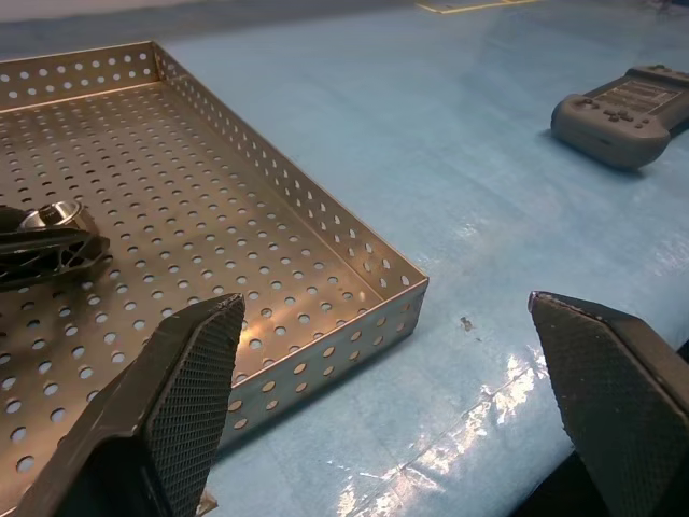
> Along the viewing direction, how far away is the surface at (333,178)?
Approx. 30.9cm.
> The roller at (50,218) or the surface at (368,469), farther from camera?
The roller at (50,218).
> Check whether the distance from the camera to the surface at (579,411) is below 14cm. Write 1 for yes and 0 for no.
1
